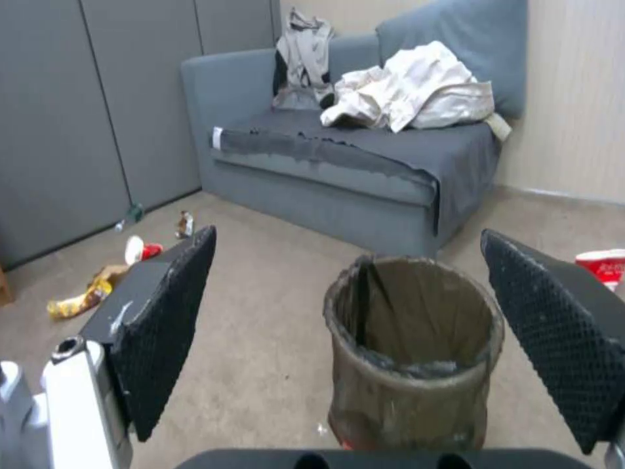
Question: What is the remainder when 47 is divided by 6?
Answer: Five

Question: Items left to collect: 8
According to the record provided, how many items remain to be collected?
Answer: There are 8 items left to collect.

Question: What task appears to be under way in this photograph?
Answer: Putting litter into a bin

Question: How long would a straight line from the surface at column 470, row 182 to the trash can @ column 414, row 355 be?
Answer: 0.66 m

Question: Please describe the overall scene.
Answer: The photograph shows a room with a beige floor, grey panels on the left and a blue-grey sofa with rumpled fabric on it. Several pieces of litter, including red-and-white items and a yellow wrapper, are scattered on the floor. A bin with a dark liner stands in the foreground between two dark, textured gripper fingers.

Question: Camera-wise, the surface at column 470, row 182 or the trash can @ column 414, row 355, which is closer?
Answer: The trash can @ column 414, row 355

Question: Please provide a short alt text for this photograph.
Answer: A lined waste bin stands between two gripper fingers in a room with litter on the floor and a sofa behind.

